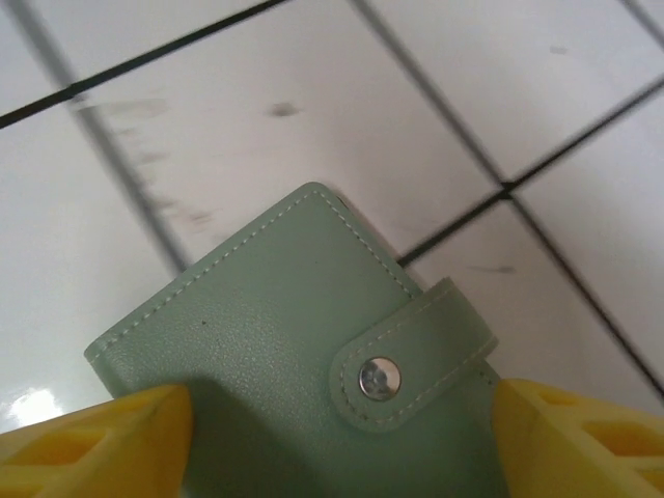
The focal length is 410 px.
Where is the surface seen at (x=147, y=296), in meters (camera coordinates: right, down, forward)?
(-0.051, 0.012, 0.113)

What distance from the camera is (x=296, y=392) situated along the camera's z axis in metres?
0.103

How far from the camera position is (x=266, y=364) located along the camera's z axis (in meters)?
0.103

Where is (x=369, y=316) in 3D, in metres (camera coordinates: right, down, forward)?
(0.010, 0.017, 0.110)

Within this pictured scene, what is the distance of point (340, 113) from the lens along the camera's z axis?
13.5cm

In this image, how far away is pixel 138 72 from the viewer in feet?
0.422

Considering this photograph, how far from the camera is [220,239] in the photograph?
0.119 meters

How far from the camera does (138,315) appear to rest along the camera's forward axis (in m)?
0.102

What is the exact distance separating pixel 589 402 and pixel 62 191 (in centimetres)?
14.0

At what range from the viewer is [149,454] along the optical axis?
0.245ft

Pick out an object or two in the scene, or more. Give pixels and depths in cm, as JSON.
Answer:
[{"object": "white tiled table", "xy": [312, 115], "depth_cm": 13.3}, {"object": "flat sage-green leather card holder", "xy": [275, 343], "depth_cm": 10.5}]

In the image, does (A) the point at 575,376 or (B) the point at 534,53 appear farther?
(B) the point at 534,53

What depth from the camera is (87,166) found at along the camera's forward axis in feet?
0.391

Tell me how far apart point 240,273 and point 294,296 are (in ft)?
0.051

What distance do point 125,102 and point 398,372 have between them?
0.114 m

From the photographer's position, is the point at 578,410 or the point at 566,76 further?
the point at 566,76

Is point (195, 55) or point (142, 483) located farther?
point (195, 55)
